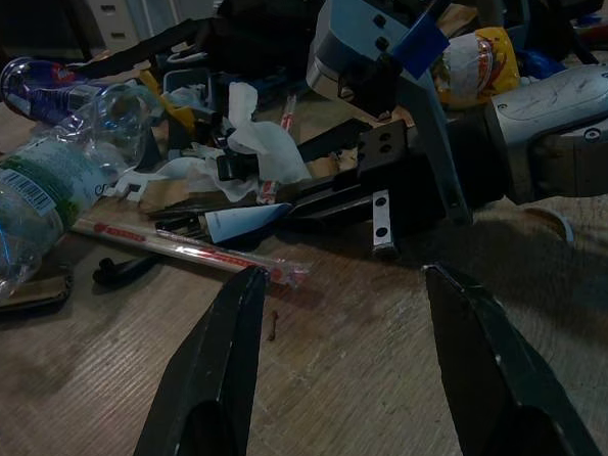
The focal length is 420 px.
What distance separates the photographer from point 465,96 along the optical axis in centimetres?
36.3

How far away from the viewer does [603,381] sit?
17.2 centimetres

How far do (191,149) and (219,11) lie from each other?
0.146 meters

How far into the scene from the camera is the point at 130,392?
0.204 metres

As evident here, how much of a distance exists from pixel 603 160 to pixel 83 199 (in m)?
0.281

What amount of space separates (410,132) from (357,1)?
78 mm

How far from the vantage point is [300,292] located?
0.777ft

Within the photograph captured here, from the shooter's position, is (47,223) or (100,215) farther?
(100,215)

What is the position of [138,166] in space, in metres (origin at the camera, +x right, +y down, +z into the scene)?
(-0.141, -0.053, 0.363)

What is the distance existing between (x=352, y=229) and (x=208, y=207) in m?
0.104

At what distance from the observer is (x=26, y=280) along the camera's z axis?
24.2cm

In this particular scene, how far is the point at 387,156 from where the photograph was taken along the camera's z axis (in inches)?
9.00

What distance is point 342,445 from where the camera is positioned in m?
0.167

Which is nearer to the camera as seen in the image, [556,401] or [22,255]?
[556,401]

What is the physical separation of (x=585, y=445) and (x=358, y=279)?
177 mm

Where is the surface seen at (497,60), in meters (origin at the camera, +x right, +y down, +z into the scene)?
(0.164, -0.141, 0.347)

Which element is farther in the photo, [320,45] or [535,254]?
[535,254]

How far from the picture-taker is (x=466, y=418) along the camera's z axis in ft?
0.266

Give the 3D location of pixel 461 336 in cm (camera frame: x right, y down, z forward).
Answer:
(3.3, 2.3, 8.7)

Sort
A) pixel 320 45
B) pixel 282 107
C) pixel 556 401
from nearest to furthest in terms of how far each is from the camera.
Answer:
pixel 556 401, pixel 320 45, pixel 282 107

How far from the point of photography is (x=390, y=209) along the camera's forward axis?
9.17 inches

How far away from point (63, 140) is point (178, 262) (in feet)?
0.356

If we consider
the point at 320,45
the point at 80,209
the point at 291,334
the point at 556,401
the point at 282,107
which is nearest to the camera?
the point at 556,401
